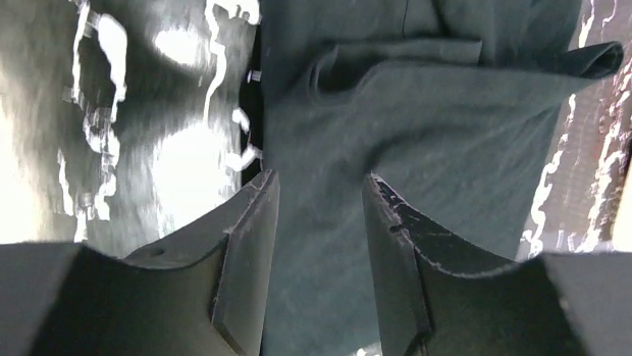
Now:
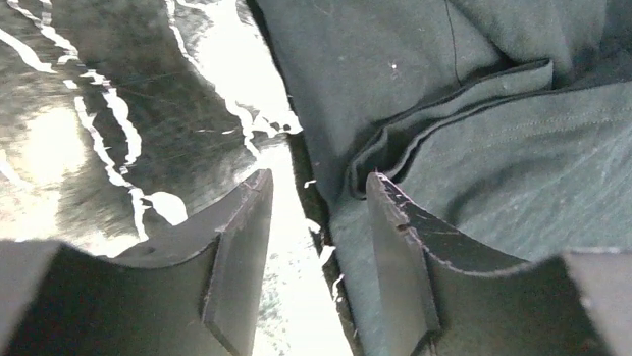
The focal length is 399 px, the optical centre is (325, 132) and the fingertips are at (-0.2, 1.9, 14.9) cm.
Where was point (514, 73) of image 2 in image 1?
[451, 42]
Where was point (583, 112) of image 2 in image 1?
[499, 92]
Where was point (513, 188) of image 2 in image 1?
[431, 145]
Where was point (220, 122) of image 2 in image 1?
out of view
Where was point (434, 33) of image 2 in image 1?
out of view
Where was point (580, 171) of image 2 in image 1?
[486, 145]
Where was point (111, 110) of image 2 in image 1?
out of view
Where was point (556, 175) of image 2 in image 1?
[467, 143]
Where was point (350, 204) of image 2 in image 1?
[290, 107]
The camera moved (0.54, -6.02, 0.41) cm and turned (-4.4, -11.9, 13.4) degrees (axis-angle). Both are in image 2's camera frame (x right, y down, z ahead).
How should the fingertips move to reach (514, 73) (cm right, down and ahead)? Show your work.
Same point in image 1: (451, 42)
Lens distortion: small
With the camera's turn undone = (451, 42) rotated by (4.4, 11.9, -13.4) degrees = (522, -41)
Disparity in y = -41 - 73 = -114 px
Pixels from centre = -41 - 132 = -173 px
Depth = (focal length × move down - pixels from centre × move ahead) / disparity = (399 × (-6.02) - (-173) × 0.41) / (-114) = (-2401.98 - (-70.93)) / (-114) = -2331.05 / (-114) = 20.4 cm
Right of the camera = (x - centre x) × depth / focal length = (514 - 325) × 20.4 / 399 = 9.7 cm
Down from the camera = (y - centre y) × depth / focal length = (73 - 132) × 20.4 / 399 = -3.0 cm
Offset = (right, down, depth) - fingertips = (9.7, -3.0, 20.4) - (-0.2, 1.9, 14.9) = (9.9, -4.9, 5.5) cm
Is that point where the fingertips would close? no
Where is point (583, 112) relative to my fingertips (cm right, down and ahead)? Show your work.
Same point in image 1: (499, 92)
Lens distortion: small
With the camera's turn undone = (499, 92) rotated by (4.4, 11.9, -13.4) degrees = (592, -1)
Disparity in y = -1 - 112 = -113 px
Pixels from centre = -1 - 132 = -133 px
Depth = (focal length × move down - pixels from centre × move ahead) / disparity = (399 × (-6.02) - (-133) × 0.41) / (-113) = (-2401.98 - (-54.53)) / (-113) = -2347.45 / (-113) = 20.8 cm
Right of the camera ≈ 13.6 cm
Down from the camera ≈ -1.0 cm
Offset = (right, down, depth) - fingertips = (13.6, -1.0, 20.8) - (-0.2, 1.9, 14.9) = (13.8, -2.9, 5.9) cm
Is that point where the fingertips would close? no
